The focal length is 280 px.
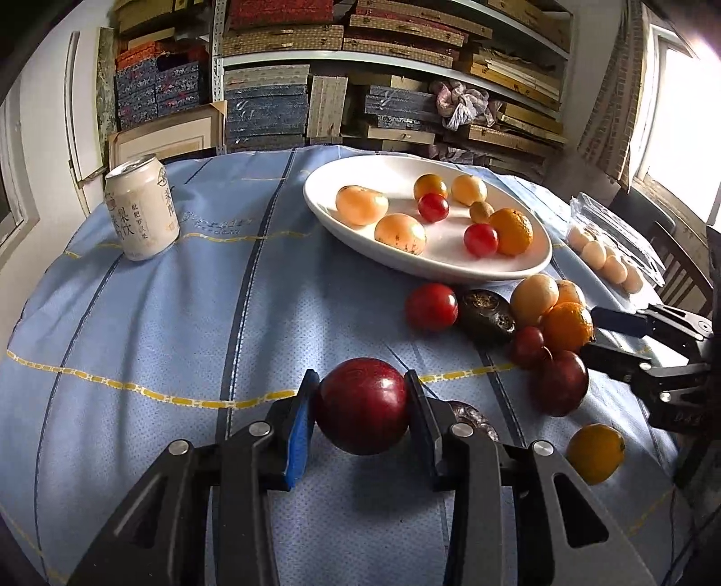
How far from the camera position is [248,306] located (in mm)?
179

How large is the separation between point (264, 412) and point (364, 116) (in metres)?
1.423

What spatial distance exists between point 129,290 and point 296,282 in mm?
153

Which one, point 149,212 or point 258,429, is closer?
point 258,429

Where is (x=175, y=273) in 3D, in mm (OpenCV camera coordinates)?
(-155, -28, 193)

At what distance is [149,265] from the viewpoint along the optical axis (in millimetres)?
197

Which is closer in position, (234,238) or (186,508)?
(186,508)

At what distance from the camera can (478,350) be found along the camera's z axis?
0.566 ft

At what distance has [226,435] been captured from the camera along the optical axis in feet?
0.387

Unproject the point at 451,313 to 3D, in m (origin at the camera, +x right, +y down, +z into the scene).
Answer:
(0.054, 0.004, 0.163)

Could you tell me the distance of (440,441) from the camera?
7.5cm

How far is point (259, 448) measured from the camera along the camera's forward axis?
70 mm

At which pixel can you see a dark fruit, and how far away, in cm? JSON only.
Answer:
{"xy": [478, 417], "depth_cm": 11.9}

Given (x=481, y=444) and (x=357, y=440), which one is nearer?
(x=481, y=444)

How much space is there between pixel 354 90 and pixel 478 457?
4.935 ft

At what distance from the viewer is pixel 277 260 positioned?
0.704 feet

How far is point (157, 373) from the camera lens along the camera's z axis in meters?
0.134

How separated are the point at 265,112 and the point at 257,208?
3.688 feet
